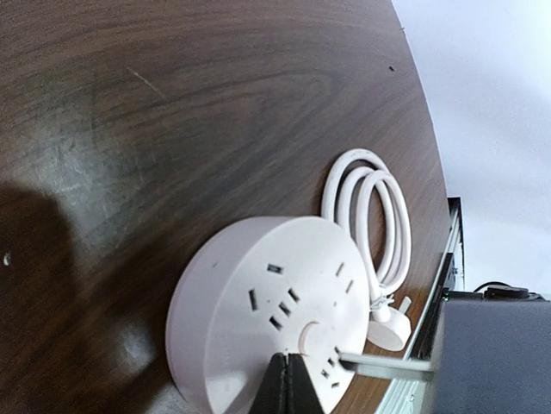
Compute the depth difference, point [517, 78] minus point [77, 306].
8 in
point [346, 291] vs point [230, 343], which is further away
point [346, 291]
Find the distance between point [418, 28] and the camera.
13 in
